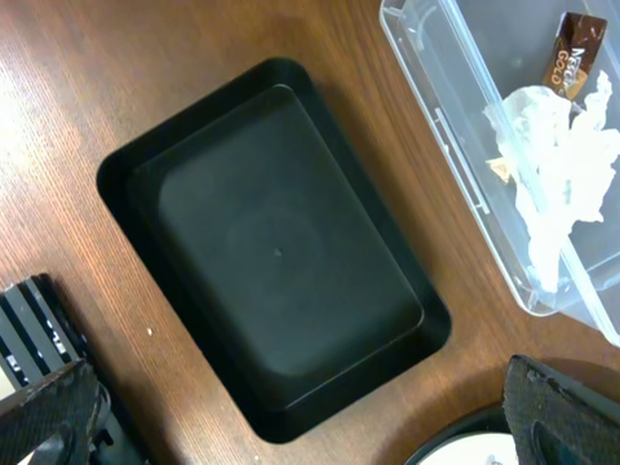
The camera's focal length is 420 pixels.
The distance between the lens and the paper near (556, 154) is 13.2 in.
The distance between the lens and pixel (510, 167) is 13.1 in.
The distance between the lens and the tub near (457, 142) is 14.6 in.
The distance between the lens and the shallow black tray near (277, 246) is 14.5 in.
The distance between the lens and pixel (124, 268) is 14.2 in.
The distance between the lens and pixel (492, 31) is 14.6 in.
